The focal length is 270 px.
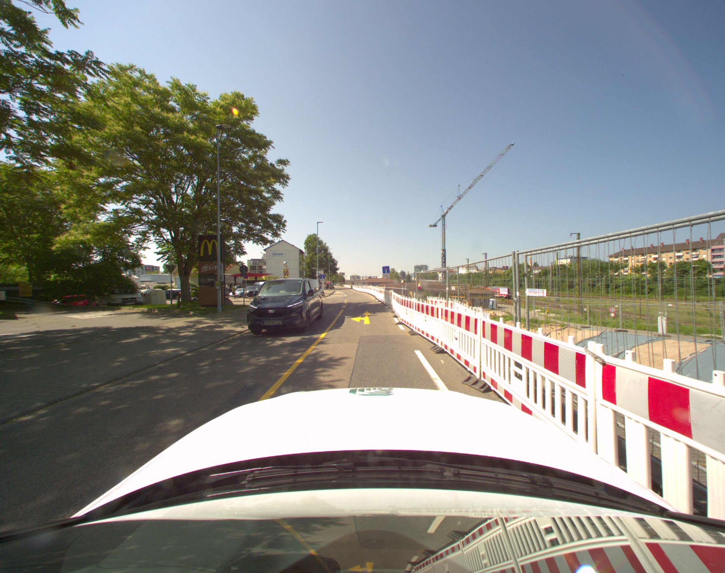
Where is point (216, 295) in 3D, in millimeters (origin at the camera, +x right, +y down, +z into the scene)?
(-9078, 654, 16267)

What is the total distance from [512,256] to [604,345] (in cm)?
1897

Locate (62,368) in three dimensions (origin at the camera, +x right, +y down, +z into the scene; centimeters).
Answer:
(-589, 160, 523)

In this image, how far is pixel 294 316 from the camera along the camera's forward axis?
29.7 ft

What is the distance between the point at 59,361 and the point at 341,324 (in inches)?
295

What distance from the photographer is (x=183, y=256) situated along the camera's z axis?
1804 centimetres

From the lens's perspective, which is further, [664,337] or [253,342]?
[664,337]

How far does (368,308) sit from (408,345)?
10263 millimetres

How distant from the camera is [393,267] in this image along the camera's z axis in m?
22.2

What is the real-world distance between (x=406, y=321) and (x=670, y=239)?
7.58 m

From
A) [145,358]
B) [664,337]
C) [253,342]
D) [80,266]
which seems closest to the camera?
[145,358]

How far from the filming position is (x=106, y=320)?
12473 millimetres

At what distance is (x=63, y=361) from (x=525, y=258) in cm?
907

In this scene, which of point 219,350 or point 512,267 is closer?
point 512,267

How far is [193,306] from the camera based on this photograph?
16.5 meters

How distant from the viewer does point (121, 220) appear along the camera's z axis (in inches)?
611

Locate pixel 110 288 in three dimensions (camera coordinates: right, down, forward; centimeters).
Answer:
(-1909, 26, 2014)

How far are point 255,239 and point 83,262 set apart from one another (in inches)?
438

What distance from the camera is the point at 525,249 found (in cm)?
364

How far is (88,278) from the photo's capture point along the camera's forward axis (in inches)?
702

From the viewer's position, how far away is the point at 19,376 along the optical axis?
484cm

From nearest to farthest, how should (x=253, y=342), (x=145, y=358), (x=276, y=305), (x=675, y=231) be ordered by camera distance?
(x=675, y=231) < (x=145, y=358) < (x=253, y=342) < (x=276, y=305)
